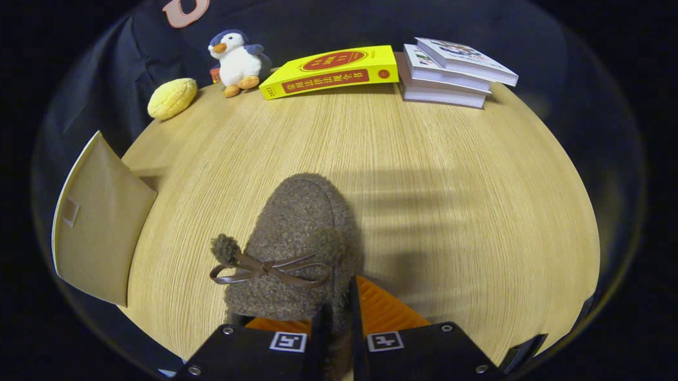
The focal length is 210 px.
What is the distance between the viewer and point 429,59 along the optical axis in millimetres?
275

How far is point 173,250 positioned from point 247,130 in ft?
0.779

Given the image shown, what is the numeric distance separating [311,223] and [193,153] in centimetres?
30.7

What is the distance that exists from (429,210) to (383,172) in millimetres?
68

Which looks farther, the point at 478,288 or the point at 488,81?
the point at 488,81

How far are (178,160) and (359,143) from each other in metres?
0.325

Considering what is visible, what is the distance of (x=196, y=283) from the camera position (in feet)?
0.541

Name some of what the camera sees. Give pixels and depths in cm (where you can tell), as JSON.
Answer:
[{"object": "wooden table", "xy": [465, 212], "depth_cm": 18.1}, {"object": "tan storage box", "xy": [100, 230]}]

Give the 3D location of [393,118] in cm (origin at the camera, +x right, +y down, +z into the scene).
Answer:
(7.7, -11.8, 27.7)

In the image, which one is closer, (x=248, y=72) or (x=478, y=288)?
(x=478, y=288)

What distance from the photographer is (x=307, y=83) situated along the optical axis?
0.320m

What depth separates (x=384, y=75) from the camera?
0.283 meters

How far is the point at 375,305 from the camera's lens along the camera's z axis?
3.94 inches

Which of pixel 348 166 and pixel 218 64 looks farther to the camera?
pixel 218 64

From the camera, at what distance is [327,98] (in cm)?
33.4

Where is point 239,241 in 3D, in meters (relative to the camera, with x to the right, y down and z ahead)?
(-0.102, 0.059, 0.193)

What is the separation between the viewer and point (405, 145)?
0.243 meters

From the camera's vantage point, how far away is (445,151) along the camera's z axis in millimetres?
231
